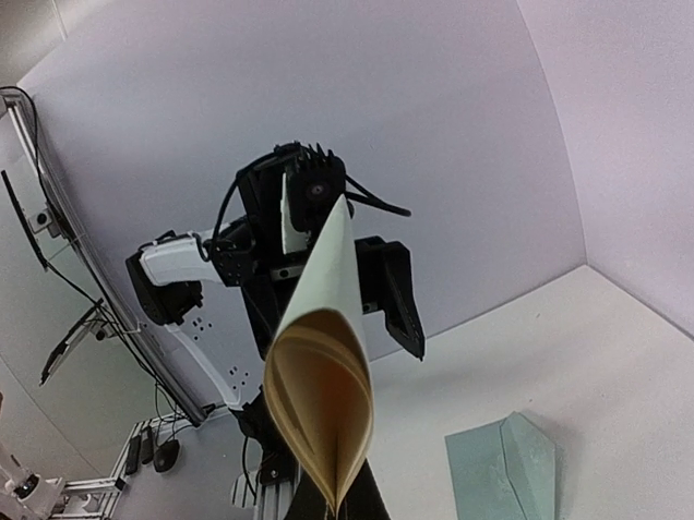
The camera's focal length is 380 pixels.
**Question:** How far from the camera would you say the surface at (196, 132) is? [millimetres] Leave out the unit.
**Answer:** 657

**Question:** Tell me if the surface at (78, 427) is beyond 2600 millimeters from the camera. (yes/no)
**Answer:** No.

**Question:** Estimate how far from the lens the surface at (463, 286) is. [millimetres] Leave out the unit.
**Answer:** 801

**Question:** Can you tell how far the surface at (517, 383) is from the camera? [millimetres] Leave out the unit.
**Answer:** 602

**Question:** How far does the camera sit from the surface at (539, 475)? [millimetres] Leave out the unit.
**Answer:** 425

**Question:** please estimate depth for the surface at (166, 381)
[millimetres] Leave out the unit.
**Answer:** 817

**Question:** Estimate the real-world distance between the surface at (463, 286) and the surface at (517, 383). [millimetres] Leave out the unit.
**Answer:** 262

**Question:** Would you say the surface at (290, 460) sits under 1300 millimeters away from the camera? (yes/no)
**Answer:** Yes.

